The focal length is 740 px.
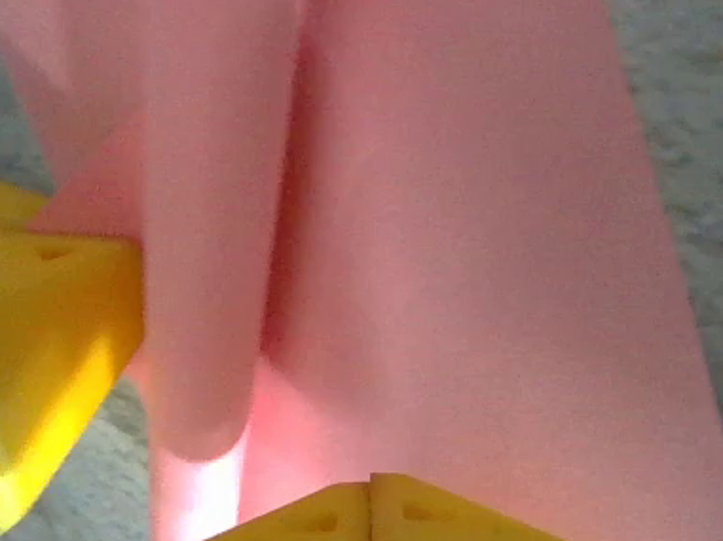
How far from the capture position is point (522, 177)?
0.076m

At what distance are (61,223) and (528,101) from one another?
0.073 meters

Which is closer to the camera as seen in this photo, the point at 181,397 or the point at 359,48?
the point at 359,48

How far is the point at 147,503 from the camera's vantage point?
0.144m

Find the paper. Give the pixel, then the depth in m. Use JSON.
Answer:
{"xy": [475, 160], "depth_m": 0.078}

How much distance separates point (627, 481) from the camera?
0.261 ft

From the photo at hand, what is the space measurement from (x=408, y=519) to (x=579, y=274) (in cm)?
3.2

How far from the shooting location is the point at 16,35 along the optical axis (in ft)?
0.397

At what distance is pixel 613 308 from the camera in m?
0.074

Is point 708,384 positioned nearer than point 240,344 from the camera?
Yes

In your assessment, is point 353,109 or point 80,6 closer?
point 353,109

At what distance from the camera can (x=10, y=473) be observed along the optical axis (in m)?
0.095

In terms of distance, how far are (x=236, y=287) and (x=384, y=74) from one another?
36 mm

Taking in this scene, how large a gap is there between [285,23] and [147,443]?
86 mm

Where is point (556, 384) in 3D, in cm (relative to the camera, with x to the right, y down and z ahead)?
(2.1, 1.2, 8.1)

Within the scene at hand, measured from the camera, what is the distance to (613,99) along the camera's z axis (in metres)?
0.068

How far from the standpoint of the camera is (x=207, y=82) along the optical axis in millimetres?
88

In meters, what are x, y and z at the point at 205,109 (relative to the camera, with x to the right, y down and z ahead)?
(-0.019, -0.020, 0.090)
